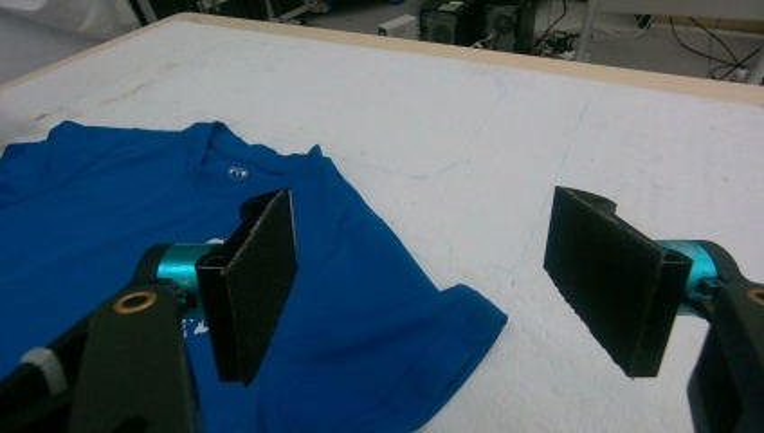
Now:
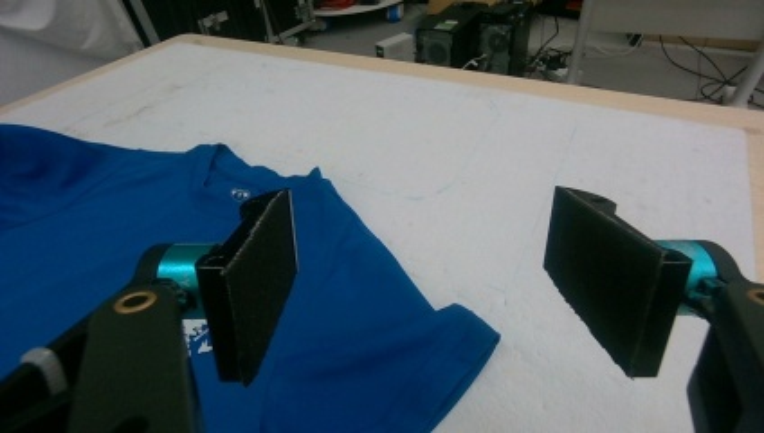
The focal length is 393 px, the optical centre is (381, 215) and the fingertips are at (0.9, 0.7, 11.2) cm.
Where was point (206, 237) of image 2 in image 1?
[203, 216]
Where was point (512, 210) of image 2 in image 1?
[519, 189]
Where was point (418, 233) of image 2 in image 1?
[422, 213]
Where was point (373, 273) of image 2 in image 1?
[376, 253]
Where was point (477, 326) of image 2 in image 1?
[484, 307]
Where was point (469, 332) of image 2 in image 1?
[475, 314]
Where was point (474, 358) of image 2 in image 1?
[481, 339]
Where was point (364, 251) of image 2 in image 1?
[366, 231]
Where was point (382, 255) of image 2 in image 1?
[385, 235]
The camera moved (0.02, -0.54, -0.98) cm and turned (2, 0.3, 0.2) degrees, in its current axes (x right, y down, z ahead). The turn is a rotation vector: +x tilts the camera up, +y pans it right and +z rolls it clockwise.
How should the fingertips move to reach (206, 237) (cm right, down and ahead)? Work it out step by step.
In image 1: (203, 216)
Lens distortion: small
Without the rotation = (203, 216) rotated by (-2, -0.3, -0.2) degrees = (200, 230)
Shift in y = 230 - 237 = -7 px, too small to triangulate
Depth by eye: about 29.3 cm
Right of the camera = (x - centre x) * depth / focal length = (206 - 381) * 29.3 / 393 = -13.0 cm
Down from the camera = (y - centre y) * depth / focal length = (237 - 215) * 29.3 / 393 = 1.6 cm
From the fingertips = (right, down, depth) - fingertips = (-13.0, 1.6, 29.3) - (0.9, 0.7, 11.2) = (-13.9, 0.9, 18.1) cm
If I closed now, would that point be between the fingertips? no
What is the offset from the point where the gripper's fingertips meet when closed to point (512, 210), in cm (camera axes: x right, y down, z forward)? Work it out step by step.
In image 1: (519, 189)
Lens distortion: small
Without the rotation = (519, 189) rotated by (-2, -0.3, -0.2) degrees = (516, 202)
Shift in y = 202 - 210 = -8 px, too small to triangulate
Depth by eye: about 28.5 cm
Right of the camera = (x - centre x) * depth / focal length = (512 - 381) * 28.5 / 393 = 9.5 cm
Down from the camera = (y - centre y) * depth / focal length = (210 - 215) * 28.5 / 393 = -0.4 cm
From the fingertips = (right, down, depth) - fingertips = (9.5, -0.4, 28.5) - (0.9, 0.7, 11.2) = (8.6, -1.1, 17.3) cm
If I closed now, would that point be between the fingertips? no
